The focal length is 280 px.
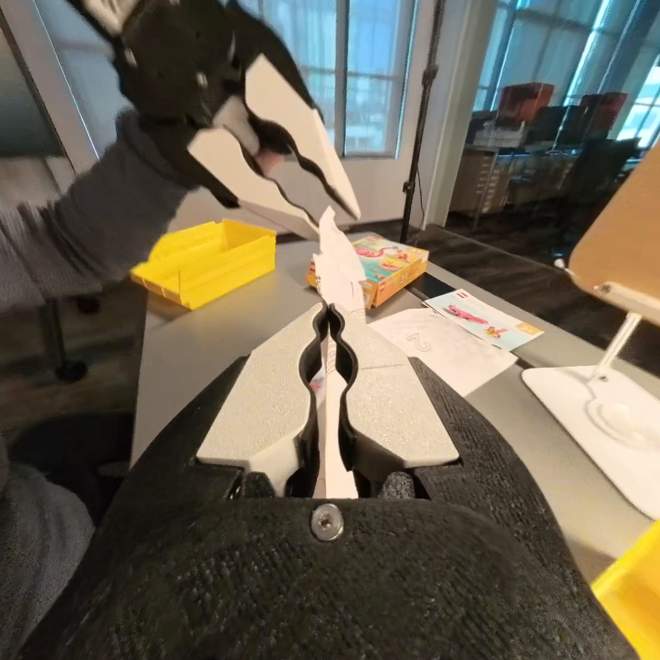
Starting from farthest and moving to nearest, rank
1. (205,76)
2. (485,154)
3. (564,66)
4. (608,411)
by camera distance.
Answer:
(564,66) > (485,154) > (608,411) > (205,76)

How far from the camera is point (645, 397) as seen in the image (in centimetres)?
40.8

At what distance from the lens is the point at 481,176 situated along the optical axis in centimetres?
329.0

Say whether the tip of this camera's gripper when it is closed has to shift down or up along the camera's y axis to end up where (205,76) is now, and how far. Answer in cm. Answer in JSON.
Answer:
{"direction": "up", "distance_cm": 12.9}

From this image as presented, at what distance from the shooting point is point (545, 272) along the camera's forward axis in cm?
247.3

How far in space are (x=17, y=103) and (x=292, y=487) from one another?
1609 mm

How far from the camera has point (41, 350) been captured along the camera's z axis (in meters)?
1.531

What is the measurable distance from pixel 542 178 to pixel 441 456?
489.2 cm

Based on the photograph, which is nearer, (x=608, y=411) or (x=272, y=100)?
(x=272, y=100)

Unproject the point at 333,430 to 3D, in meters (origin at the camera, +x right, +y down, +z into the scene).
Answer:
(0.003, 0.081, 0.222)

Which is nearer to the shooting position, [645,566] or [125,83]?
[125,83]

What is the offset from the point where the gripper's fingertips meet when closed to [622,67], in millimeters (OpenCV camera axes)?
(4086, -3650, 3717)

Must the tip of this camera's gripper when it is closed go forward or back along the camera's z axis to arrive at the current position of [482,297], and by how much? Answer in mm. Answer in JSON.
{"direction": "forward", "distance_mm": 510}

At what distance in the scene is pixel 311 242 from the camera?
95.8 cm

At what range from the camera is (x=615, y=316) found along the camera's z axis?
188.3cm

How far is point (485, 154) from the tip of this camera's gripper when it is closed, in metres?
4.045

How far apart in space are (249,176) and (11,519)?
366mm

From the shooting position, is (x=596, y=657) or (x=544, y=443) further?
(x=544, y=443)

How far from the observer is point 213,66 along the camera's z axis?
154mm

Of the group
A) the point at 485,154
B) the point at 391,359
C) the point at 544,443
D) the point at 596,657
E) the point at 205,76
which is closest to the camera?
the point at 596,657

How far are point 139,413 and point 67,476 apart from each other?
0.130 m

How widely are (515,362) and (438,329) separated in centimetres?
13.8

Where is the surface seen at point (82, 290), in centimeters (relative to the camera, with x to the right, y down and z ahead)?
(-29.0, -4.7, 32.5)

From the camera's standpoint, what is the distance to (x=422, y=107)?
867mm

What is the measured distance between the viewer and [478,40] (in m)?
2.672

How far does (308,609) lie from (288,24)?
3.540 meters

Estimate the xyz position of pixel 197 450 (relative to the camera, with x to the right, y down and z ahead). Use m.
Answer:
(-0.032, 0.029, 0.067)
